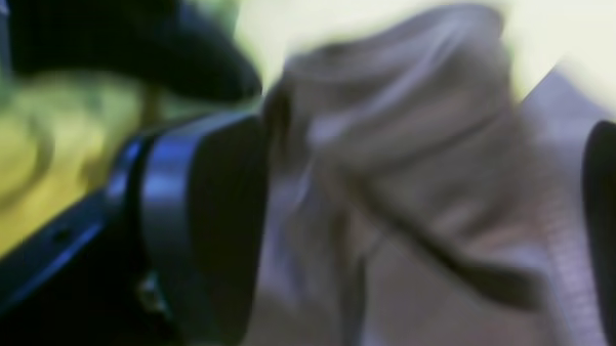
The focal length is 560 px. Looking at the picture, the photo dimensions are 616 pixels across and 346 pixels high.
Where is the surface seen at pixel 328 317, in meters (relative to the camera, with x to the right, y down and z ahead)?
(0.008, 0.048, 0.186)

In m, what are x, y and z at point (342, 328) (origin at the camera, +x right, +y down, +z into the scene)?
(0.012, 0.050, 0.183)

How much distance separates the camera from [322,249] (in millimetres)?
191

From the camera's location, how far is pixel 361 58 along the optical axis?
0.24 m

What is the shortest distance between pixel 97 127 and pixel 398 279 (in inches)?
7.05

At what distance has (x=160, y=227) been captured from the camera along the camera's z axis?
79mm

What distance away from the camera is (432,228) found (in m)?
0.18

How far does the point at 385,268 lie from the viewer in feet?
0.61

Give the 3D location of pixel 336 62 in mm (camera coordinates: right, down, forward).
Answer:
(14, -48, 247)

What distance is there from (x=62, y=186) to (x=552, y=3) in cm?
24.0

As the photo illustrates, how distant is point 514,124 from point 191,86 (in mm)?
132

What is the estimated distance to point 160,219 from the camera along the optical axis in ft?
0.26

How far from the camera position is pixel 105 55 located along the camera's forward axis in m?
0.23

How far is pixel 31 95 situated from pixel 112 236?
0.27m

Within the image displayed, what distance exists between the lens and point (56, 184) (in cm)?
28.9

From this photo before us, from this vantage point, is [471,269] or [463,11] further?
[463,11]

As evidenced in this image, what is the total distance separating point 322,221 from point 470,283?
5.4cm

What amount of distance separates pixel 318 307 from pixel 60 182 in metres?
0.16

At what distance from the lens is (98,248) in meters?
0.08
